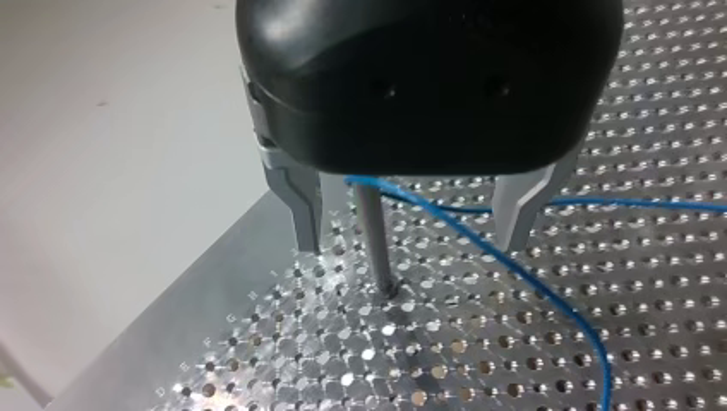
> Where along the depth axis is the surface at <630, 213>, counting from the camera? Answer in a sentence.
The distance between the camera and the surface at <630, 213> comes out to 0.349m.
> Quick sanity check: the surface at <139, 173> more than 0.84m out from the camera? Answer yes or no.
Yes
> Out of the surface at <208, 230> and the surface at <691, 81>, which is closer in? Use a full sentence.
Comparing the surface at <208, 230> and the surface at <691, 81>, the smaller distance from the camera belongs to the surface at <691, 81>.
> Distance from camera: which is greater, the surface at <14, 151> or the surface at <491, 238>? Use a full sentence.
Of the surface at <14, 151> and the surface at <491, 238>, the one with the larger depth is the surface at <14, 151>.
> In this picture, how far from the camera is the surface at <443, 312>? Tell me briefly.
The camera is separated from the surface at <443, 312> by 0.331m.
> Say how far the surface at <630, 213> is from the surface at <139, 173>. Use a full sentence.
From the surface at <630, 213> to the surface at <139, 173> it is 0.968m.
> I'd like to know the distance between the surface at <443, 312> and the surface at <491, 238>. Use a full sentence.
The distance separating the surface at <443, 312> and the surface at <491, 238> is roughly 0.060m.
